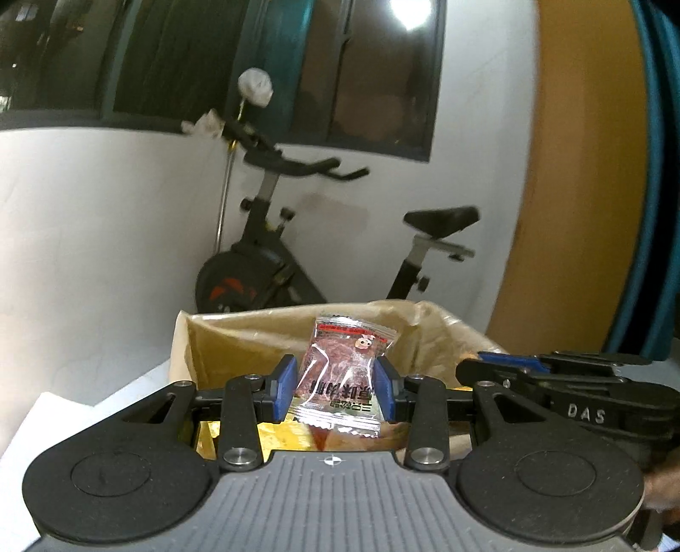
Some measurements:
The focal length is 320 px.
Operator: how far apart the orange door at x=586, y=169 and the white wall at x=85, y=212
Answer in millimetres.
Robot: 1394 mm
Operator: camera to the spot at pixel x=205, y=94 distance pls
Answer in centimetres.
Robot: 128.3 cm
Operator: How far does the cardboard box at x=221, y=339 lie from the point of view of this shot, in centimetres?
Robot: 28.4 cm
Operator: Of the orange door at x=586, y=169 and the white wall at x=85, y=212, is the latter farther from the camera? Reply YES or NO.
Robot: YES
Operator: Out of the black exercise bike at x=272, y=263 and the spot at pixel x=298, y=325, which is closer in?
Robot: the spot at pixel x=298, y=325
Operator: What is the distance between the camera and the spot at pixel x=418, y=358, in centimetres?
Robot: 35.4 cm
